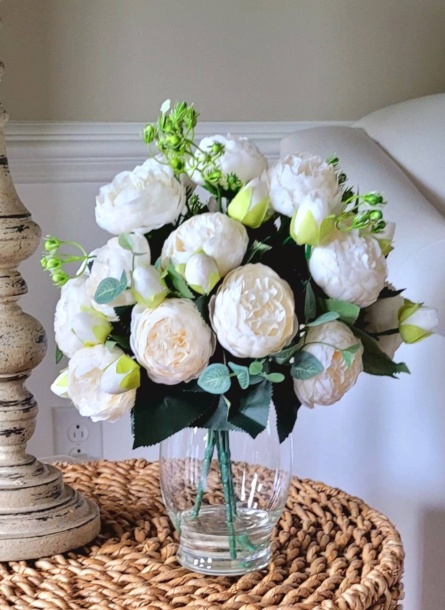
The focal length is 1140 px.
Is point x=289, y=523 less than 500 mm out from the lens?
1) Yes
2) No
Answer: 2)
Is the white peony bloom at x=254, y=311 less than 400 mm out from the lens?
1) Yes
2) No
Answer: 2)
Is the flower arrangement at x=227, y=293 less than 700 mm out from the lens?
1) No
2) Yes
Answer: 1)
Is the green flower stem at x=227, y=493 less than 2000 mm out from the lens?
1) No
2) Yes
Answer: 2)
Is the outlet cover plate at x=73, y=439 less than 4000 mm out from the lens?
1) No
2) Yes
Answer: 2)
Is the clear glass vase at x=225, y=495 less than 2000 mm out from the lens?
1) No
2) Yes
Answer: 2)
